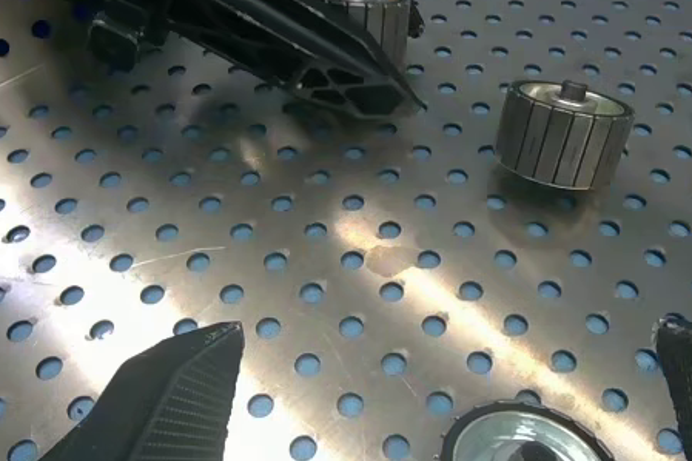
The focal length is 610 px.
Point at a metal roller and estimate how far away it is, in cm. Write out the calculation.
Location: (561, 133)
Opposite edges: (502, 120), (624, 147)
Size in the image = sqrt((624 - 502)^2 + (147 - 120)^2) = 125 px
True size ≈ 3.7 cm
Depth = focal length * true size / size in the image = 610 * 3.7 / 125 = 18.1 cm
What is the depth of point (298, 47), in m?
0.18
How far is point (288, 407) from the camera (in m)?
0.15
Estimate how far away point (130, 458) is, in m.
0.06
